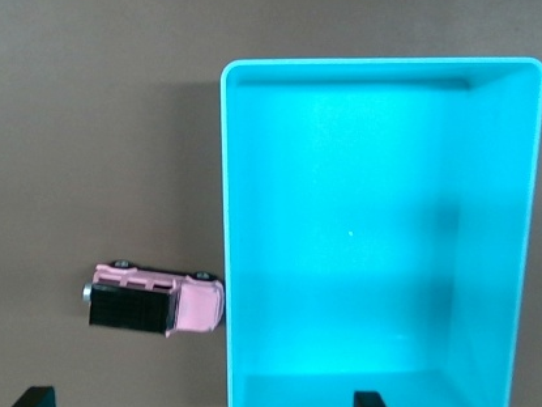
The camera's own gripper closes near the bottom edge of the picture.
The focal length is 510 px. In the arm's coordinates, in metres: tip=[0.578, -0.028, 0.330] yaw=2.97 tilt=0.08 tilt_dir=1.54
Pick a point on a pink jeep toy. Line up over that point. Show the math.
Pink jeep toy: at (129, 297)
Where the gripper would land: (221, 231)
Error right in the image ≈ -0.086 m
Error up in the image ≈ -0.072 m
Image right, in the arm's axes = (cos(yaw), sin(yaw)) = (cos(2.97), sin(2.97)) = (-0.985, 0.171)
Image up, in the arm's axes = (-sin(yaw), cos(yaw)) = (-0.171, -0.985)
Move = error right · image right + error up · image up = -0.086 · (-0.985, 0.171) + (-0.072) · (-0.171, -0.985) = (0.097, 0.056) m
Goal = tip + move = (0.578, -0.028) + (0.097, 0.056) = (0.675, 0.028) m
Distance to move = √(0.097² + 0.056²) = 0.112 m
Lined up to begin with (within 0.02 m)? 0.112 ≥ 0.02, so no
